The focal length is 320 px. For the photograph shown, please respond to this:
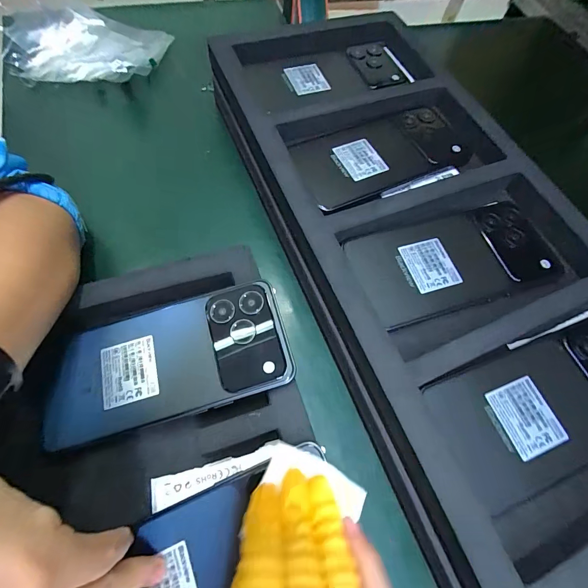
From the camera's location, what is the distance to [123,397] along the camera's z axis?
20.7cm

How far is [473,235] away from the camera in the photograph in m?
0.259

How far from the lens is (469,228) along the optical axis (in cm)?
26.0

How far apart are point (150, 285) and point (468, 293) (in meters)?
0.233

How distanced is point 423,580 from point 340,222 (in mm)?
236

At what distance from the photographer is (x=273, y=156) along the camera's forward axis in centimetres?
26.4

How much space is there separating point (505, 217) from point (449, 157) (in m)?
0.076

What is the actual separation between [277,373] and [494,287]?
17.3 cm

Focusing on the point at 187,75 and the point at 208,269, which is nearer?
the point at 208,269

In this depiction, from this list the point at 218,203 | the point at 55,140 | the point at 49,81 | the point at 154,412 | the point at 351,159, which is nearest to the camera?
the point at 154,412

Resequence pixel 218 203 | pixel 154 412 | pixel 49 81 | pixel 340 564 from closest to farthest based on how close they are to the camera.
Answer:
pixel 340 564
pixel 154 412
pixel 49 81
pixel 218 203

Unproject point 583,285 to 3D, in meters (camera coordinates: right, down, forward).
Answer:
(0.206, -0.006, 0.231)

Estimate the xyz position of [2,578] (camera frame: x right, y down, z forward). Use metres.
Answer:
(-0.090, 0.088, 0.100)

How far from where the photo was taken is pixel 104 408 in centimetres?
20.4

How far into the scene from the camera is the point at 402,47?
35.9cm

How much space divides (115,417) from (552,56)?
0.799 m

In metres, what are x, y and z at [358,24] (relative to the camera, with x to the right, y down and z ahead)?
(0.069, -0.290, 0.349)

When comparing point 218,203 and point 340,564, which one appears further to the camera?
point 218,203

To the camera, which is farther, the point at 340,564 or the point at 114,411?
the point at 114,411

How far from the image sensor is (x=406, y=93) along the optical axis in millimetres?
310

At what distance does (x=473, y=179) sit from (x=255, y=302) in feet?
0.682

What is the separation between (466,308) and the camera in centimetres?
23.2

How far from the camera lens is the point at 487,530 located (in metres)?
0.168
